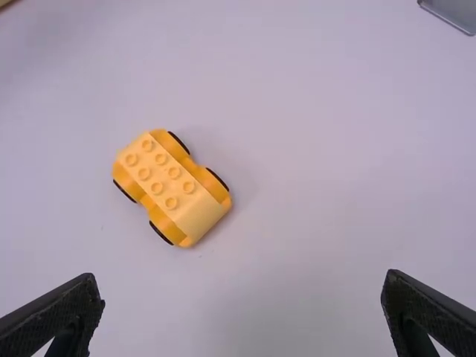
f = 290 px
Input: Say how far the tool tip is from the orange-yellow studded block at pixel (x=184, y=197).
Output: ~117 millimetres
